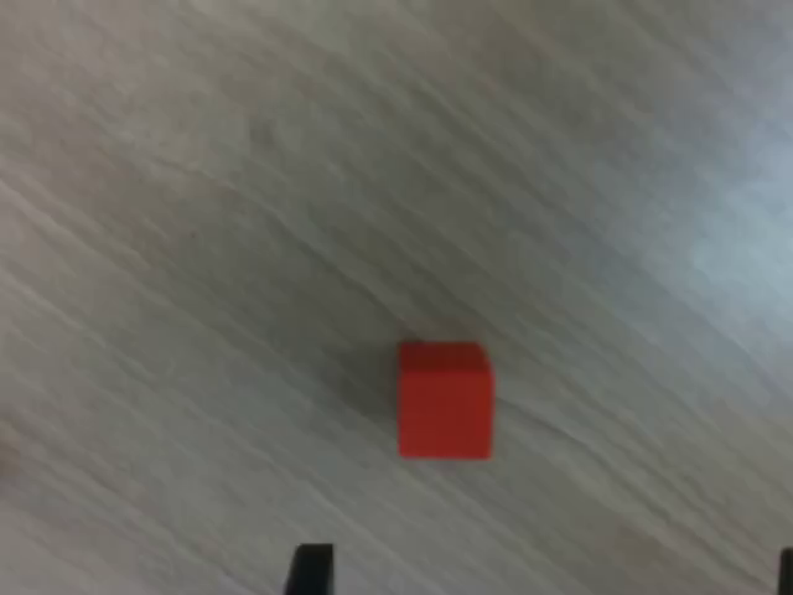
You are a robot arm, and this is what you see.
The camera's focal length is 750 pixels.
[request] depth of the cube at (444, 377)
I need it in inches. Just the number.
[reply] 7.8
